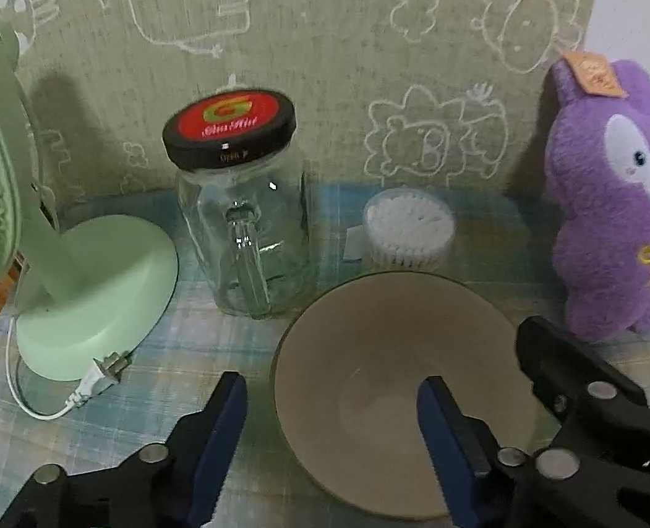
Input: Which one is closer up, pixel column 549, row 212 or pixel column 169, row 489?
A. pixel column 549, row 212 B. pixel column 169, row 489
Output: B
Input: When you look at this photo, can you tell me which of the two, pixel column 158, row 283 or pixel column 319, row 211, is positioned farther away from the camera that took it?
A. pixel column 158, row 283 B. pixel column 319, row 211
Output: B
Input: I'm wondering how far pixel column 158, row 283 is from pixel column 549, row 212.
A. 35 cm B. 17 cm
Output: A
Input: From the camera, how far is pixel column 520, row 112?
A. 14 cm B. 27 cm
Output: B
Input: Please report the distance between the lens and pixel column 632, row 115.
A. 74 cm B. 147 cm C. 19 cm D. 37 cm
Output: C
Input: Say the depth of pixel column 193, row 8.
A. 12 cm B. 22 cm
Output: B
